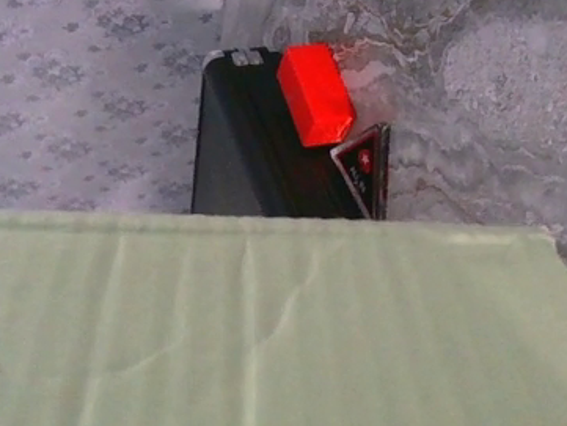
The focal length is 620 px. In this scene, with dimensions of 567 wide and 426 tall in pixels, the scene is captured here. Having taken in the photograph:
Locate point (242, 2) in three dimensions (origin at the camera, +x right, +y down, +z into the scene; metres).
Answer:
(-0.037, -0.190, 0.553)

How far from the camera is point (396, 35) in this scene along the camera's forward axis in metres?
0.330

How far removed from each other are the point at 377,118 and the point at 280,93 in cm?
9.4

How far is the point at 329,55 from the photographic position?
0.404m

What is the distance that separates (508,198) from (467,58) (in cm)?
6.7

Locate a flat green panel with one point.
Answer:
[231,401]

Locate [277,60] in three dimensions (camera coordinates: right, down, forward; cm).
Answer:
(-0.5, -11.3, 45.6)

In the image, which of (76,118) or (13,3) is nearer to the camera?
(13,3)

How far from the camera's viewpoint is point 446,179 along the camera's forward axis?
311mm

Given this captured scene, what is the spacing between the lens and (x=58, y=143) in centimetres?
69.9

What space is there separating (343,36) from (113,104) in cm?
36.6

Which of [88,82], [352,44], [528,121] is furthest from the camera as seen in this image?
[88,82]

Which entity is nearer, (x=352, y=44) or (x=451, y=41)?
(x=451, y=41)

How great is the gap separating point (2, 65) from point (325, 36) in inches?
13.68

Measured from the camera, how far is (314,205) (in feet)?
1.258

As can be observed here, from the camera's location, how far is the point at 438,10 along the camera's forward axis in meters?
0.292

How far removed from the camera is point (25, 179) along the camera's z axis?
73.0 centimetres

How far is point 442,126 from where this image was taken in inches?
12.05
